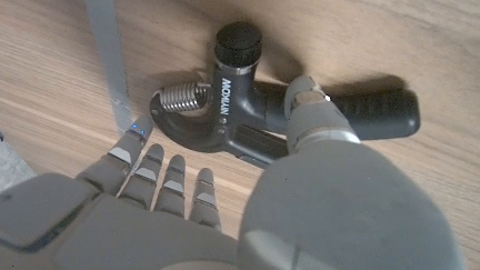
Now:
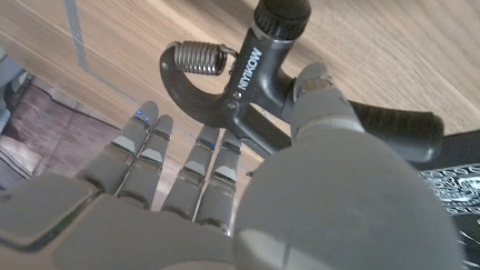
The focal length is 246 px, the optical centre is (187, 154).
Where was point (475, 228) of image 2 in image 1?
out of view
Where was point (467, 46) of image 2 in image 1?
out of view
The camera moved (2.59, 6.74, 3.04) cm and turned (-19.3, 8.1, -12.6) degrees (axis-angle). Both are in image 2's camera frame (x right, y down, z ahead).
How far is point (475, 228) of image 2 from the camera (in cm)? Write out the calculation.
In image 1: out of view, so can't triangulate
Depth by eye ≈ 30.5 cm
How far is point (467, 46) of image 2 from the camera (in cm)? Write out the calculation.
In image 1: out of view, so can't triangulate
Depth by eye ≈ 15.2 cm
